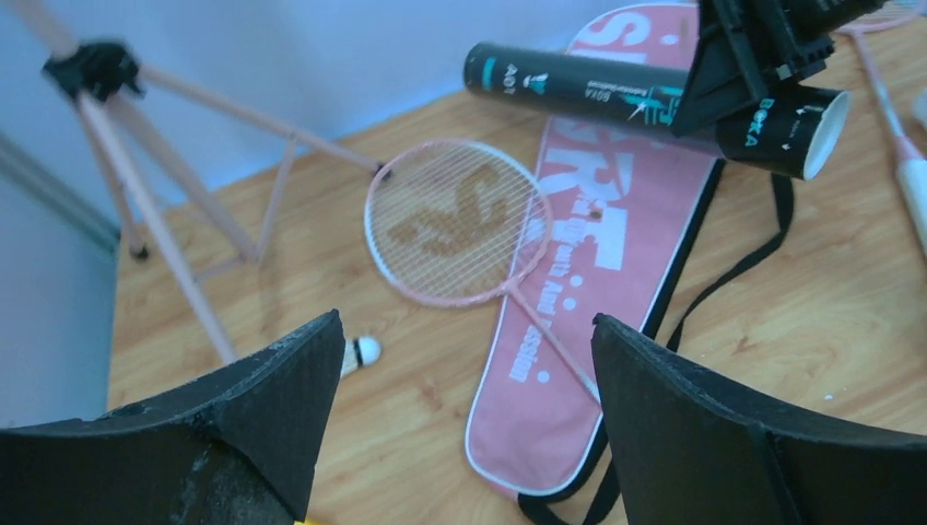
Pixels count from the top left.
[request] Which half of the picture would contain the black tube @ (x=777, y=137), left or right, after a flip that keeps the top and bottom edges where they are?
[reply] Left
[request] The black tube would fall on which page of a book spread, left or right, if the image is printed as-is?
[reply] Right
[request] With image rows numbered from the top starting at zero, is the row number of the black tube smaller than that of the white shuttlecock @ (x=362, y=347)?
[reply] Yes
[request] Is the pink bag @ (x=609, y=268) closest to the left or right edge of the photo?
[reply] Right
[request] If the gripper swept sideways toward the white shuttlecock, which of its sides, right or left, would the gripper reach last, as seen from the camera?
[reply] Left
